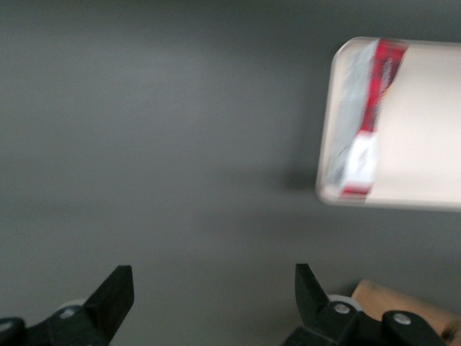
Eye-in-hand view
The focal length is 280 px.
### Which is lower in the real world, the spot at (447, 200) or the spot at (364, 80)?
spot at (447, 200)

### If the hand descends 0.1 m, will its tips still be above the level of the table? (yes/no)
yes

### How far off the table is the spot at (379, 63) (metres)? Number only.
0.065

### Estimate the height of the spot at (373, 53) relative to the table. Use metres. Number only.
0.064

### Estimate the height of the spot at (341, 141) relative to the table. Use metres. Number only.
0.020

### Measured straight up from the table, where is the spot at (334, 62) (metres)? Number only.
0.000

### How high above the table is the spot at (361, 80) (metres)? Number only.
0.041

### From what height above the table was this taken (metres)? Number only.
0.478

